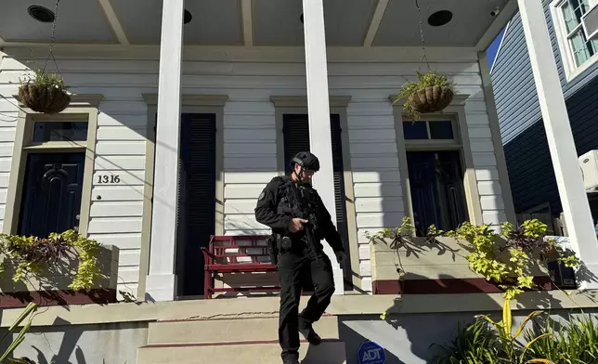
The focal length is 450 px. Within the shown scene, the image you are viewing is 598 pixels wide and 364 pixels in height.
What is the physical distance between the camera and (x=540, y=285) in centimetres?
417

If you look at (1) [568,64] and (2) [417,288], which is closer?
(2) [417,288]

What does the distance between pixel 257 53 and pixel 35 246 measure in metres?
4.00

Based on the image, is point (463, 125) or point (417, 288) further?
point (463, 125)

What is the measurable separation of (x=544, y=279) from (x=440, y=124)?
124 inches

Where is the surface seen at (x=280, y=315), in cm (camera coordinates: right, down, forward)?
(-12, 89, 301)

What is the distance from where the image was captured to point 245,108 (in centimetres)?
646

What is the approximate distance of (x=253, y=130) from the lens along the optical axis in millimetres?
6398

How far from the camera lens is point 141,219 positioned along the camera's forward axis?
5.96 m

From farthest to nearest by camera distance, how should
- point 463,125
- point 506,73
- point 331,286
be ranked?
point 506,73
point 463,125
point 331,286

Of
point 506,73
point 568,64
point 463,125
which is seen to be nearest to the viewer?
point 463,125

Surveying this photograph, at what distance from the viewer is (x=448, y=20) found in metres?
6.31

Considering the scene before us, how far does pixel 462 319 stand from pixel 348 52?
424cm

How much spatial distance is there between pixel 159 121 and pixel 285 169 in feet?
7.57

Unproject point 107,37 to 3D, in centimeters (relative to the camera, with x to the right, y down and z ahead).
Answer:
(-267, -201, 629)

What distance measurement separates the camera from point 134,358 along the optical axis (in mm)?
3752

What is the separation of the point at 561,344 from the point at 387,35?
4630 millimetres

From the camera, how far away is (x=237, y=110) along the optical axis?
6.45 m

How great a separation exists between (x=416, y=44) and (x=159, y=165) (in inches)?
175

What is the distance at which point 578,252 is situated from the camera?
4336mm

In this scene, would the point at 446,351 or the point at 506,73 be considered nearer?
the point at 446,351

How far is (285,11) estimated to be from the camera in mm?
5914

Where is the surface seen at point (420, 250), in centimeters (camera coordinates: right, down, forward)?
(112, 63, 419)
